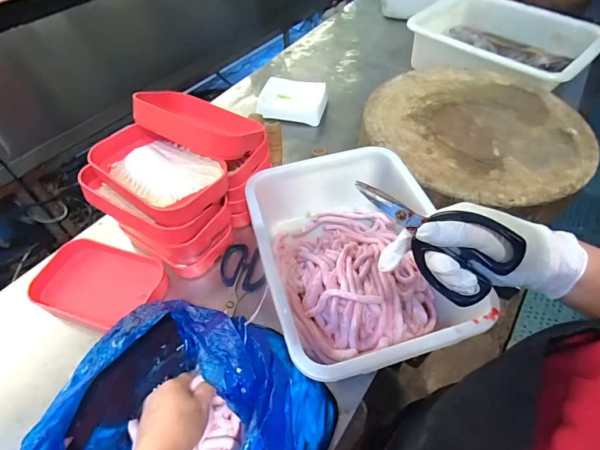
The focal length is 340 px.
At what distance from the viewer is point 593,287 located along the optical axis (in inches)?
12.18

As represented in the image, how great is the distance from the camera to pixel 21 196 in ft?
3.33

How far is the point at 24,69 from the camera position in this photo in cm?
120.0

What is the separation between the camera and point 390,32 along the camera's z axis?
1.18m

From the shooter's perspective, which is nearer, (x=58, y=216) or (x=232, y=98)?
(x=232, y=98)

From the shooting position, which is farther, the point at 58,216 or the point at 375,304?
the point at 58,216

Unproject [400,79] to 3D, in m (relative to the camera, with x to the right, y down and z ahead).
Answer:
(0.219, -0.317, 0.740)

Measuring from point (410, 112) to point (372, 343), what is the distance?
1.531ft

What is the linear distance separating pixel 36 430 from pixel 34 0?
1.03m

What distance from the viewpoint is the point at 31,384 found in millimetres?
466

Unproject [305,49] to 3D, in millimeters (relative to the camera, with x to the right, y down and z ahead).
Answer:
(18, -560, 1085)

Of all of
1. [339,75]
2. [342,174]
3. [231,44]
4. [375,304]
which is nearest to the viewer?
[375,304]

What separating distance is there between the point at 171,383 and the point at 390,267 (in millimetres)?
266

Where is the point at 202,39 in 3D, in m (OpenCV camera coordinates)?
(-0.479, -0.917, 1.678)

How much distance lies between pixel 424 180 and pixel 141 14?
1.42m

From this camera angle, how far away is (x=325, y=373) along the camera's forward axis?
364mm

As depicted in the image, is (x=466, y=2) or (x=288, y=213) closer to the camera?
(x=288, y=213)

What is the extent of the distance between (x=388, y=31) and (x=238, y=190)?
979mm

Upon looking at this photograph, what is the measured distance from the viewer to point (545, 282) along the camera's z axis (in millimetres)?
324

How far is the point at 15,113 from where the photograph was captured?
124.5 centimetres

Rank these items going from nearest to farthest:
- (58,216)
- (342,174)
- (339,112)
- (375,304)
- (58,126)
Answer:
(375,304) → (342,174) → (339,112) → (58,216) → (58,126)

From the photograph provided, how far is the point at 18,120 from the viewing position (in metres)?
1.26

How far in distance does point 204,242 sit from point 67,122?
1.33 meters
